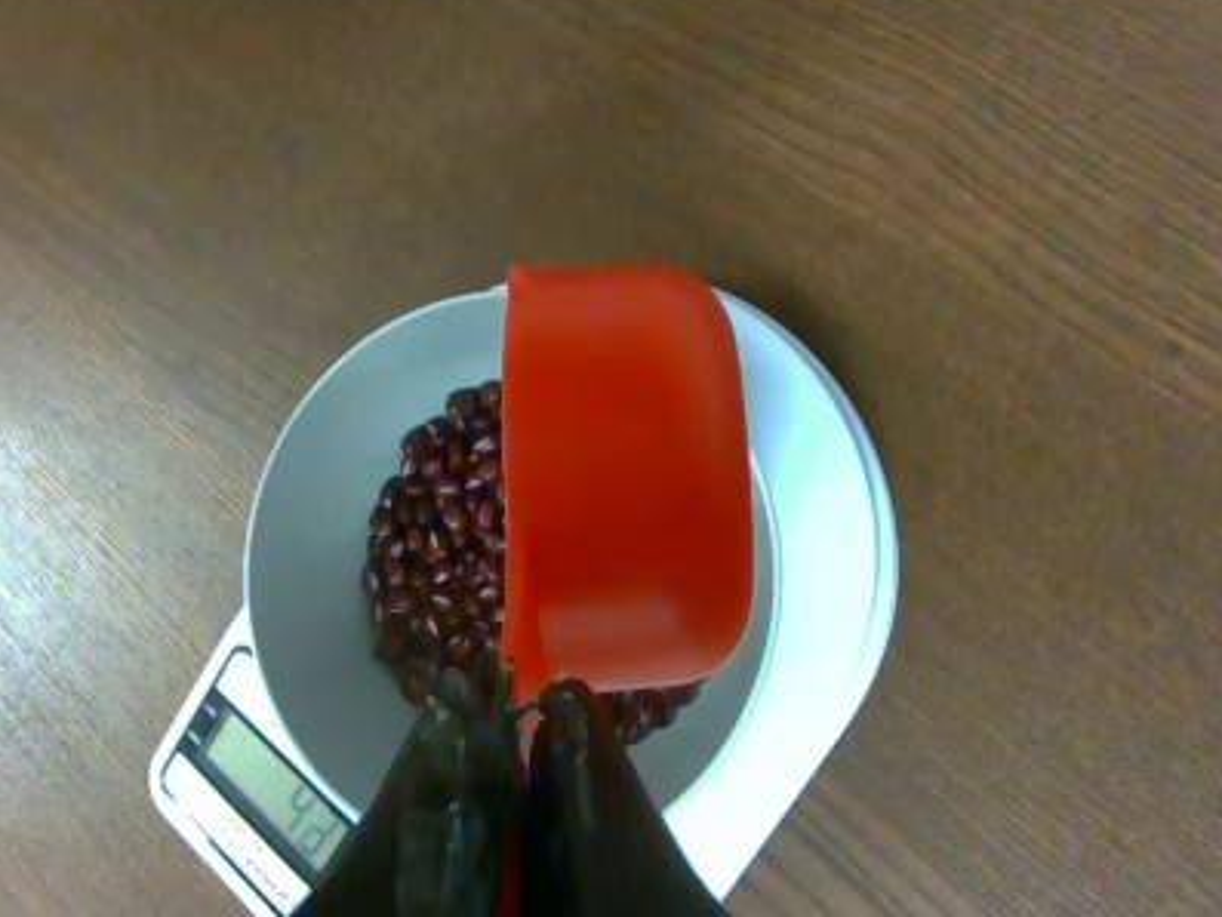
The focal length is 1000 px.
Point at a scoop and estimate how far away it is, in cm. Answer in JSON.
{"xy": [632, 558], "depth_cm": 11.1}
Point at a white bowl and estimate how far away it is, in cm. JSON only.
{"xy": [432, 352], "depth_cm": 24.0}
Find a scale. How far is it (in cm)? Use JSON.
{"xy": [263, 820], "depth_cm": 29.0}
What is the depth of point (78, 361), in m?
0.366
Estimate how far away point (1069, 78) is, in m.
0.277
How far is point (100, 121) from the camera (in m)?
0.386
